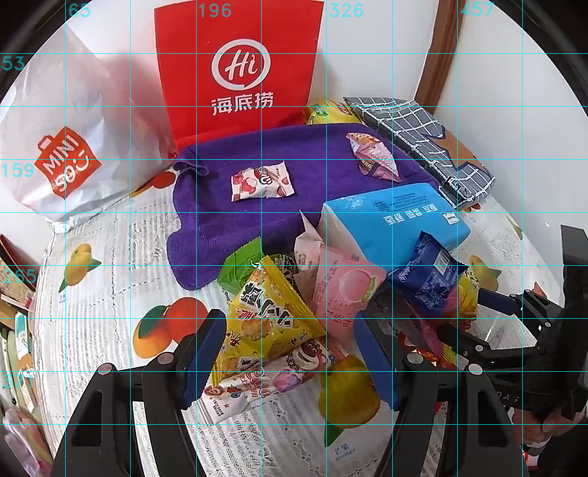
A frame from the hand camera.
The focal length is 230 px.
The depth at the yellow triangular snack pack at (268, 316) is 13.5 cm.
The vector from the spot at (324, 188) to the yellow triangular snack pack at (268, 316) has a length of 20.8 cm.
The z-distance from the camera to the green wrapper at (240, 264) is 16.7 cm.
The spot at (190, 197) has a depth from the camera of 21.7 cm.
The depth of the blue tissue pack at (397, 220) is 18.3 cm.
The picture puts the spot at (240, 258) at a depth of 16.9 cm.
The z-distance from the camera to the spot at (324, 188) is 29.0 cm.
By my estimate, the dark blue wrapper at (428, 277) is 14.5 cm from the camera.
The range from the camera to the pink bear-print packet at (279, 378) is 13.4 cm.
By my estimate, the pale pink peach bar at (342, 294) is 15.5 cm from the camera.
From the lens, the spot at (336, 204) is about 19.3 cm away.
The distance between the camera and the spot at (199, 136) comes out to 29.6 cm.
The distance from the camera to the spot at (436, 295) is 14.2 cm.
